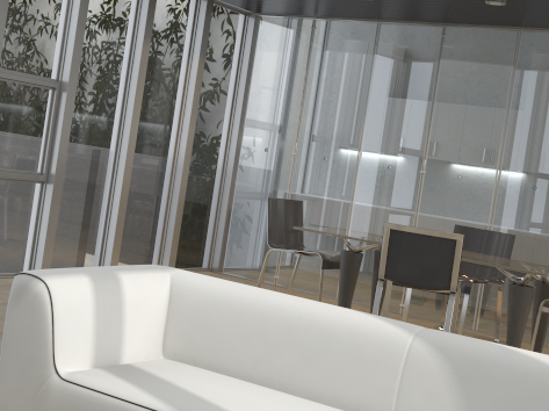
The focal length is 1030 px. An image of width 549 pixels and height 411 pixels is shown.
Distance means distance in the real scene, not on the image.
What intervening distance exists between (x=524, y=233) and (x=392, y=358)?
5.67 m

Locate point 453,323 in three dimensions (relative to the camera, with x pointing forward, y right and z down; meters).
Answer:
(7.88, 1.31, 0.87)

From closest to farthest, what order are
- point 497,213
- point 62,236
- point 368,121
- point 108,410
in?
point 108,410
point 62,236
point 497,213
point 368,121

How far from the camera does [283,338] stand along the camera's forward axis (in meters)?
4.01

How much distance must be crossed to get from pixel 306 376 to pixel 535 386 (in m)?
0.83

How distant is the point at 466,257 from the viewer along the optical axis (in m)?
7.76

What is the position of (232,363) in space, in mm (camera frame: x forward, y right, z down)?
(4098, -168, 623)

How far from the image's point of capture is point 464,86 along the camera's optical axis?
9492mm

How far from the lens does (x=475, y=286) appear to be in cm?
943

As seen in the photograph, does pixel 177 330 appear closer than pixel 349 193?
Yes

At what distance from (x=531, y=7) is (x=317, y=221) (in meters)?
3.04

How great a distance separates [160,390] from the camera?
3633 millimetres

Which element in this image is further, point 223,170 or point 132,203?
point 223,170

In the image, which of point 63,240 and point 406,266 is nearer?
point 406,266

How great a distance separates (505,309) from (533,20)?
98.1 inches

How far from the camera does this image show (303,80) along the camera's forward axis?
1025cm

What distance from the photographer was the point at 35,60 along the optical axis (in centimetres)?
798

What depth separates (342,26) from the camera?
1009 cm

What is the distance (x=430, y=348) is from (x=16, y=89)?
500cm

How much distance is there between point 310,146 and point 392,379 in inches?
257

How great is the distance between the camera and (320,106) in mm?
10171

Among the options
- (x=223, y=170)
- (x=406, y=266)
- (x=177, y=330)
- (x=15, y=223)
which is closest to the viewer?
(x=177, y=330)

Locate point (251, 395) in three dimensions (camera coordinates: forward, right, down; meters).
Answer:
(3.79, -0.09, 0.69)
